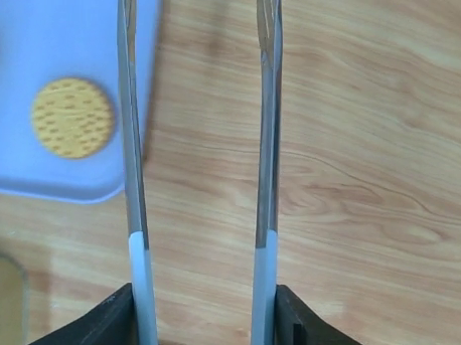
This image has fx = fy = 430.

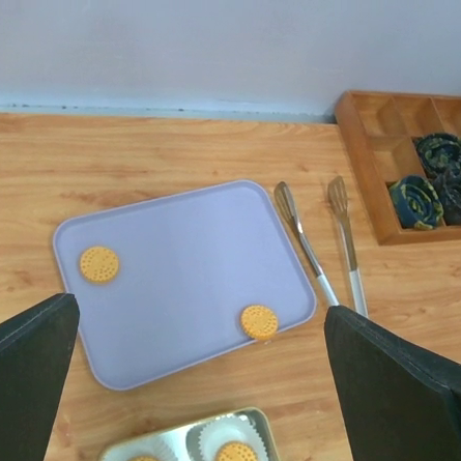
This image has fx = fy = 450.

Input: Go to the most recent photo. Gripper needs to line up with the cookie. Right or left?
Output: left
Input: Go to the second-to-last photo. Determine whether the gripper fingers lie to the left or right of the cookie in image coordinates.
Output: right
